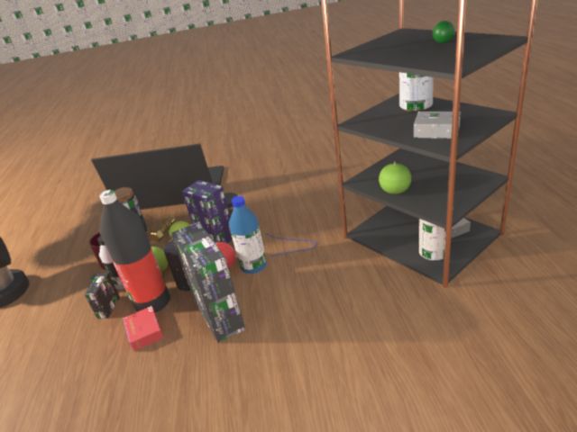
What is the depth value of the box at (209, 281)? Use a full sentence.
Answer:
Along the camera's viewing axis, the box at (209, 281) is 35.1 inches out.
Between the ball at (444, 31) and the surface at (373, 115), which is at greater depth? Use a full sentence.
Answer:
Comparing the surface at (373, 115) and the ball at (444, 31), the more distant object is the surface at (373, 115).
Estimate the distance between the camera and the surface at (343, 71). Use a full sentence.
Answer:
In this image, the depth of the surface at (343, 71) is roughly 96.2 inches.
